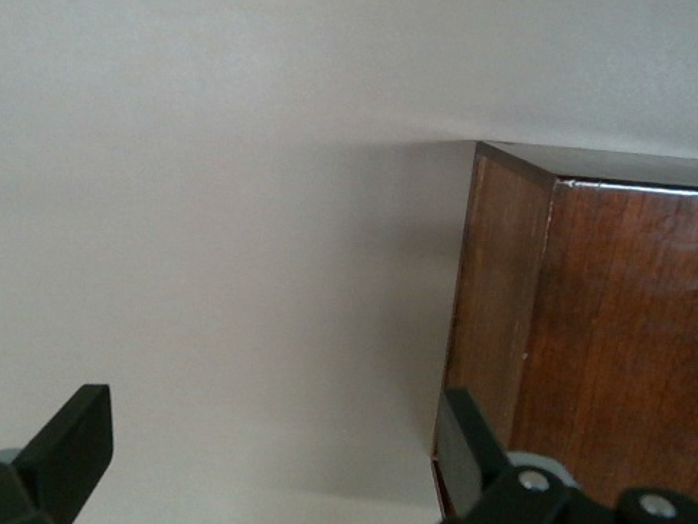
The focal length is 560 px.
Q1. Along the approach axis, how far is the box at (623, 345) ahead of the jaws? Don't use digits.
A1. seven inches

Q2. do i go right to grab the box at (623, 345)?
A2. yep

